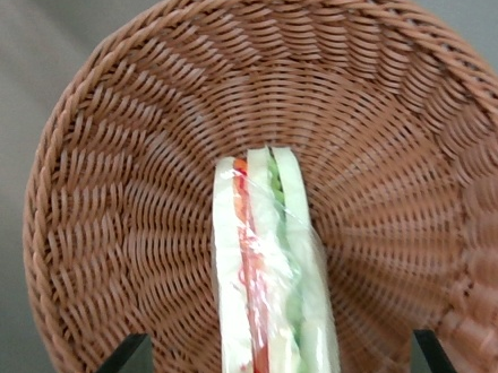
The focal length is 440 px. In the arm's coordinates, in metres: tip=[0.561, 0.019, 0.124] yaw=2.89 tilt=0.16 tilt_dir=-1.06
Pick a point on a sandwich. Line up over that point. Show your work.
Sandwich: pixel (273, 295)
Spot straight below the gripper: (292, 291)
Offset right in the image ~ -0.008 m
Offset up in the image ~ -0.002 m
Image right, in the arm's axes = (cos(yaw), sin(yaw)) = (cos(2.89), sin(2.89)) = (-0.969, 0.249)
Image up, in the arm's axes = (-sin(yaw), cos(yaw)) = (-0.249, -0.969)
Move = offset right * image right + offset up * image up = -0.008 * (-0.969, 0.249) + (-0.002) * (-0.249, -0.969) = (0.008, 0.000) m
New position = tip + move = (0.561, 0.019) + (0.008, 0.000) = (0.569, 0.019) m
Length of the move = sqrt(0.008**2 + 0.000**2) = 0.008 m
Already lined up (within 0.02 m)? 0.008 < 0.02, so yes
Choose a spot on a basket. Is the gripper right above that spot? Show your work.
Basket: pixel (421, 124)
Spot straight below the gripper: (292, 291)
Offset right in the image ~ 0.069 m
Offset up in the image ~ 0.079 m
Image right, in the arm's axes = (cos(yaw), sin(yaw)) = (cos(2.89), sin(2.89)) = (-0.969, 0.249)
Image up, in the arm's axes = (-sin(yaw), cos(yaw)) = (-0.249, -0.969)
Move = offset right * image right + offset up * image up = 0.069 * (-0.969, 0.249) + 0.079 * (-0.249, -0.969) = (-0.087, -0.059) m
New position = tip + move = (0.561, 0.019) + (-0.087, -0.059) = (0.474, -0.040) m
Length of the move = sqrt((-0.087)**2 + (-0.059)**2) = 0.105 m
Lined up (within 0.02 m)? 0.105 >= 0.02, so no
